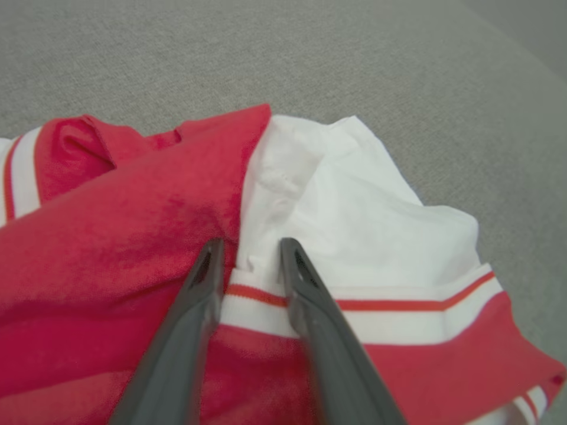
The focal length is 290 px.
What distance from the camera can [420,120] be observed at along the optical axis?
0.776 feet

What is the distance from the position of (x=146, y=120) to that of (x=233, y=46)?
98 millimetres

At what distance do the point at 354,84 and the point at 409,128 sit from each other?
0.055 meters

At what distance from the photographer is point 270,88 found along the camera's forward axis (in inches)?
7.94

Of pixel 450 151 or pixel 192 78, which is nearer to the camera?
pixel 192 78

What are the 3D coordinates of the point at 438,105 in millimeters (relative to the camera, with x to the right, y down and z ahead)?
(131, -90, 254)

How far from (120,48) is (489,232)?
0.274 metres

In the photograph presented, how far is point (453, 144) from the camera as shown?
0.234 meters

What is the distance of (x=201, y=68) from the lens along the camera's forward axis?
192mm

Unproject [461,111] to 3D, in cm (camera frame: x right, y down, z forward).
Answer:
(15.0, -8.6, 25.5)

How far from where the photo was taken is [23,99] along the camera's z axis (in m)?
0.143

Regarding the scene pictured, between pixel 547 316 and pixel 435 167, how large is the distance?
11.4 centimetres

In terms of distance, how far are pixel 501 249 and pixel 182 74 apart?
0.238 metres

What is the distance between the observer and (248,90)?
7.65 inches

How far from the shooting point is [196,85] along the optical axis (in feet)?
0.601

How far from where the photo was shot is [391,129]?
219 mm

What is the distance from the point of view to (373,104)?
22.7cm

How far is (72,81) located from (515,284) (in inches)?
11.72

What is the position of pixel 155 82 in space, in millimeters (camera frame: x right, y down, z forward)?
(-81, -82, 174)
